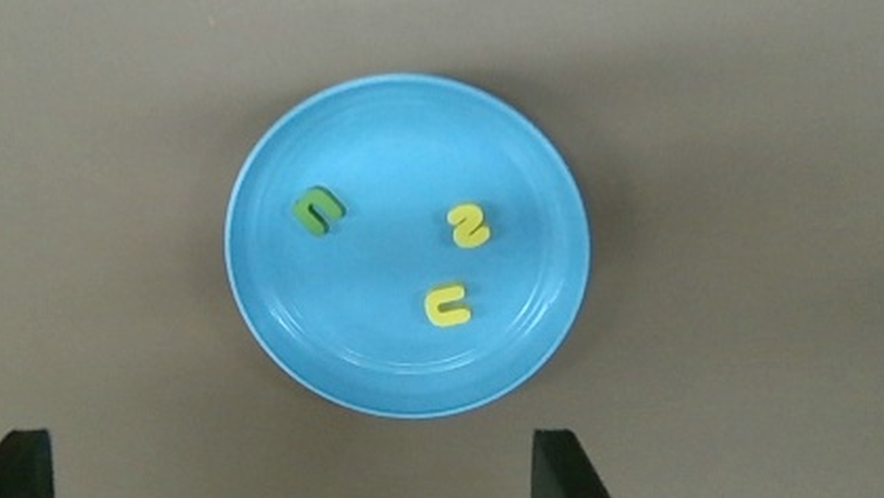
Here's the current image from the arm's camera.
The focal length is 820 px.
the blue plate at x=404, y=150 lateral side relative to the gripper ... right
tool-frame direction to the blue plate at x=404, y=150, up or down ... up
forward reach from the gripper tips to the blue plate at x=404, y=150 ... 0.288 meters
